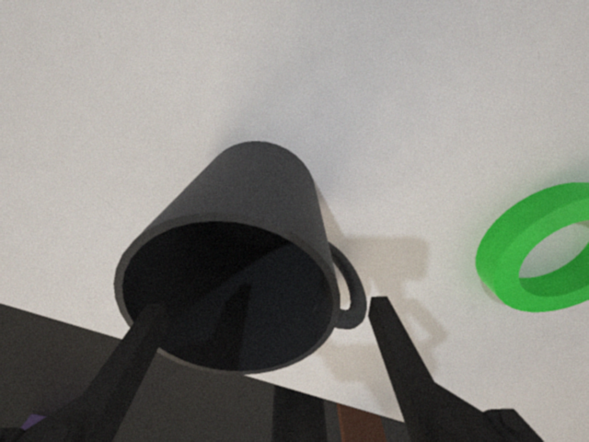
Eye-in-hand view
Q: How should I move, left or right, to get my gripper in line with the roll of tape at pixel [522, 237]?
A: Right
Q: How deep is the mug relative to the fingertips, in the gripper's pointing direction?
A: 7.3 cm
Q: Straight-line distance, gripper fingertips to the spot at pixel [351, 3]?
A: 16.6 cm
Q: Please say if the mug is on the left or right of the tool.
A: Left
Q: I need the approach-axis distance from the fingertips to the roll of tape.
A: 8.4 cm
